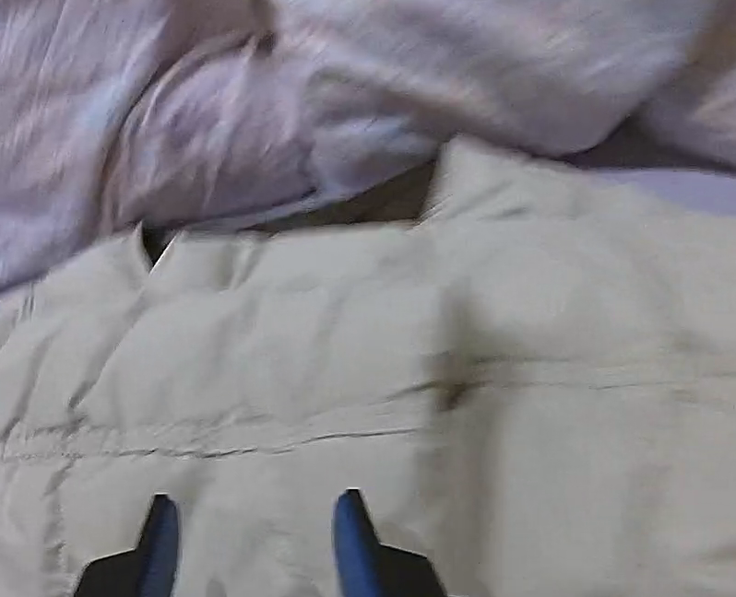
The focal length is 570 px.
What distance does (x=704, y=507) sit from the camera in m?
0.133

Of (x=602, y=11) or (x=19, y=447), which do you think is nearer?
(x=19, y=447)

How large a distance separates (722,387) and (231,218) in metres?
0.313

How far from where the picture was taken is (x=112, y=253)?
327 mm

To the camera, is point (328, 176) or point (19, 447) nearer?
point (19, 447)

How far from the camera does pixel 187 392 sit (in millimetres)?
203

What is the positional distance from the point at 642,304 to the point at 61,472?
23.1cm

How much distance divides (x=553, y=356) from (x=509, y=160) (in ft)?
0.446

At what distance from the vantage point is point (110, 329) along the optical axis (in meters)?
0.231

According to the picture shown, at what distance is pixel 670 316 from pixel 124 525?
207mm

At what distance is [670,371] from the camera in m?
0.166

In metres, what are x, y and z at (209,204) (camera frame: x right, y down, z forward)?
(-0.106, -0.065, 0.376)

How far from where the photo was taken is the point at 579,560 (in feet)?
0.463

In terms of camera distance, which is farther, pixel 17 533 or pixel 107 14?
pixel 107 14

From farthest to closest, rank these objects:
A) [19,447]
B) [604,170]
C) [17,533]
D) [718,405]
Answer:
[604,170] > [19,447] > [17,533] > [718,405]

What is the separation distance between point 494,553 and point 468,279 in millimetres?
112

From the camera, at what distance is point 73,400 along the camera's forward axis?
0.212 meters

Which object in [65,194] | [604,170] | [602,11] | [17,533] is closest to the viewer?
[17,533]

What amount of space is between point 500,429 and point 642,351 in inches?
2.20

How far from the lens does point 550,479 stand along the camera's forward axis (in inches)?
6.27

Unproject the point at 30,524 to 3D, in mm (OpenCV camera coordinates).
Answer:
(-131, 89, 183)

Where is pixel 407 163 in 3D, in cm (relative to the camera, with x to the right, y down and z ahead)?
(2.5, -7.9, 32.9)

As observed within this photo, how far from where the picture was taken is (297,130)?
1.151 ft
